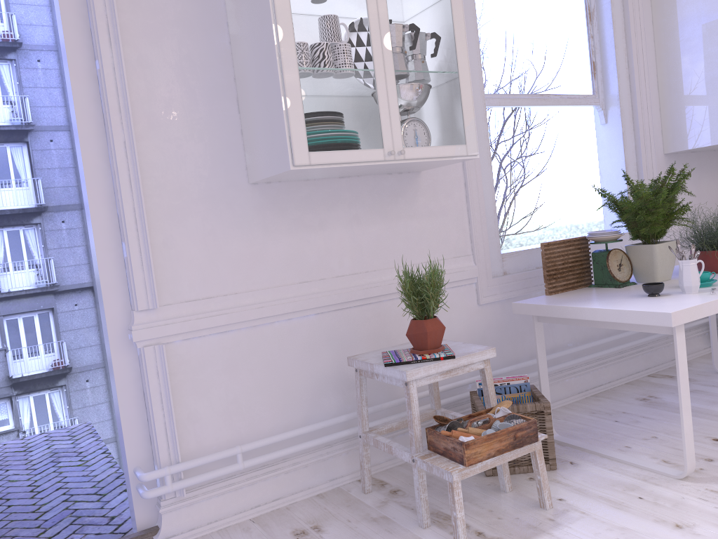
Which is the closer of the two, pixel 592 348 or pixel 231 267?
pixel 231 267

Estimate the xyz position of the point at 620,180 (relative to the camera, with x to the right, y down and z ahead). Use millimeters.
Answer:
(1521, -515, 3612)

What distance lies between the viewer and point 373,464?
8.55 ft

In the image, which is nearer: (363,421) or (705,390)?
(363,421)

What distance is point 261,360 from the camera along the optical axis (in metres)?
2.40

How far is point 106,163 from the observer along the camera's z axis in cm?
216

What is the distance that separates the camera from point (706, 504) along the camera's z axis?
79.1 inches

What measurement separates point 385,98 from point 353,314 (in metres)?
0.90

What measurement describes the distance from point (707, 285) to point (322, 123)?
1.66 m

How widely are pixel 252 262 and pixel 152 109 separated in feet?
2.14

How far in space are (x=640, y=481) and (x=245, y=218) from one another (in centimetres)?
174

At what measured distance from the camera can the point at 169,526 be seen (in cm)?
220

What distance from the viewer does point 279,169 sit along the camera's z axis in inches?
83.5

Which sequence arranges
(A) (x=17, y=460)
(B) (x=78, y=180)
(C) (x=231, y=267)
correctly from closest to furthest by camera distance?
1. (C) (x=231, y=267)
2. (A) (x=17, y=460)
3. (B) (x=78, y=180)

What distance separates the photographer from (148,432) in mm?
2235

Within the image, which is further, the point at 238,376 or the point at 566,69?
the point at 566,69

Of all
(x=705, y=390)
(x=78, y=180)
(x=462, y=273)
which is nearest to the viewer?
(x=462, y=273)

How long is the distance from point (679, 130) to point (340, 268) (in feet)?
7.62

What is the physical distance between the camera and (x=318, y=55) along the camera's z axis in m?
2.09

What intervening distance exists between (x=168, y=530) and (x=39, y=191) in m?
3.72

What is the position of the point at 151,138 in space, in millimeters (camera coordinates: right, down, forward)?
(-731, -462, 2195)

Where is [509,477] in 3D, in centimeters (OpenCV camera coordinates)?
(55, 76, 227)

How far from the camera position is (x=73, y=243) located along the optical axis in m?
5.12
